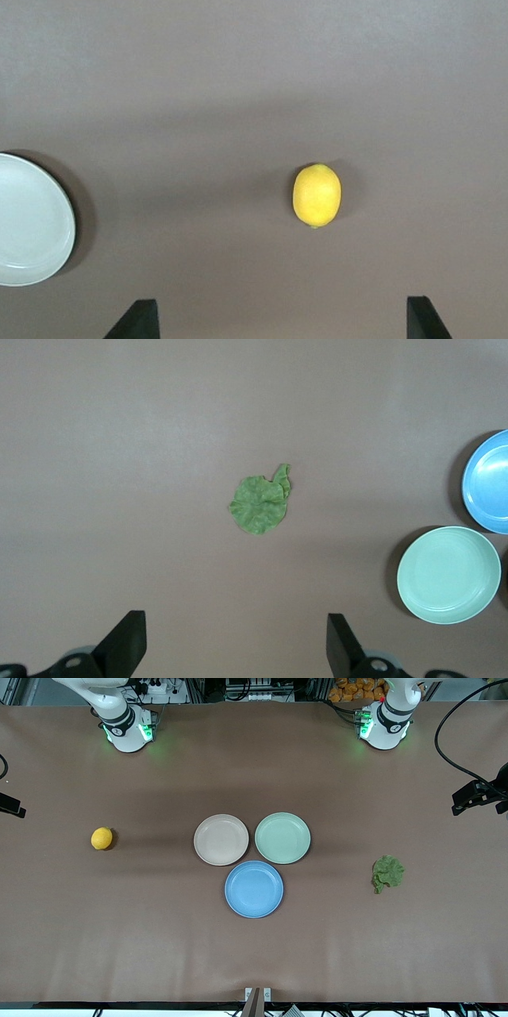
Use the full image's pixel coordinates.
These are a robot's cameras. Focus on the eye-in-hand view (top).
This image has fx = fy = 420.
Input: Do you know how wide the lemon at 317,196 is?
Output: 6.6 centimetres.
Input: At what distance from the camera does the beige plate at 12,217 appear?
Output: 60.8 centimetres.
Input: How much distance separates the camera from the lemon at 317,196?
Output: 53.9 centimetres.
